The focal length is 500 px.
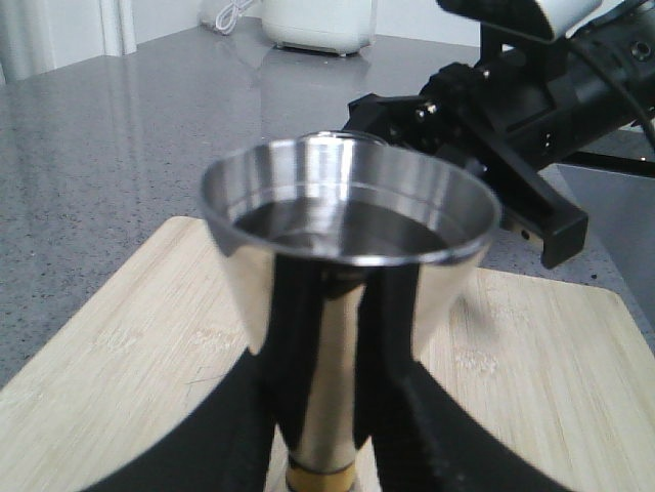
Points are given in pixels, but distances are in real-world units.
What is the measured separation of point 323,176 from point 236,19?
1.112 metres

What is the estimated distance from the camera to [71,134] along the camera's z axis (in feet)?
1.589

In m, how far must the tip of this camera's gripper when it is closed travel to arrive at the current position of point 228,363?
0.122

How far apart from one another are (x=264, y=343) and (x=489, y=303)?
0.231 m

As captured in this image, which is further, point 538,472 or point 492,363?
point 492,363

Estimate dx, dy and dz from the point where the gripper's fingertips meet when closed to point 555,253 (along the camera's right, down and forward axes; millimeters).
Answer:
(94, -21, 93)

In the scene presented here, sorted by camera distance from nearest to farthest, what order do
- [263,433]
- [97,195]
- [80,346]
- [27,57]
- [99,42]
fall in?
[263,433]
[80,346]
[97,195]
[27,57]
[99,42]

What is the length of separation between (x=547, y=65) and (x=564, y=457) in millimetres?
178

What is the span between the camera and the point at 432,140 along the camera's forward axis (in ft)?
0.854

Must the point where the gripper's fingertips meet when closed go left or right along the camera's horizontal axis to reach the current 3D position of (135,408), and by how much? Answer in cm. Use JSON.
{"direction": "left", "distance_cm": 7.5}

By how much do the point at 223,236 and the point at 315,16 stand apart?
92.3cm

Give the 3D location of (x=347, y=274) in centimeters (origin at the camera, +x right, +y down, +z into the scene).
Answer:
(0.2, 0.6, 6.3)

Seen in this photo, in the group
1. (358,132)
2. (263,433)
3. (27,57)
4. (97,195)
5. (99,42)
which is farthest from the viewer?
(99,42)

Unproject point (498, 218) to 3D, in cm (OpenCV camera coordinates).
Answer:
(2.7, -0.1, 8.1)

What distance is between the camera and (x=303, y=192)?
0.107 meters

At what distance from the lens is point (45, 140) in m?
0.466

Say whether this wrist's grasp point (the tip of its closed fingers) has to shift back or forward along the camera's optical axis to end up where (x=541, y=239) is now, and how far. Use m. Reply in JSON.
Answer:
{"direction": "forward", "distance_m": 0.090}

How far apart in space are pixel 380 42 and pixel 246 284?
1.184m

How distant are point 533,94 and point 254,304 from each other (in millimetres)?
228

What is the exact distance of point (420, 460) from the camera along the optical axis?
0.242 feet

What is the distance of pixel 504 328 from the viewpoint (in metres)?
0.266

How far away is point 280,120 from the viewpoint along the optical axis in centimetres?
59.1

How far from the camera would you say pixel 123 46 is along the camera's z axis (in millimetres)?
779

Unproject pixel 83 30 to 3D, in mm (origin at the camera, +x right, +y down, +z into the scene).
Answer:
(-338, -270, 705)

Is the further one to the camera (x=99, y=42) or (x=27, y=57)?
(x=99, y=42)

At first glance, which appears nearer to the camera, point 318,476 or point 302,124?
point 318,476

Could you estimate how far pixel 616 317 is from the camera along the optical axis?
28.2cm
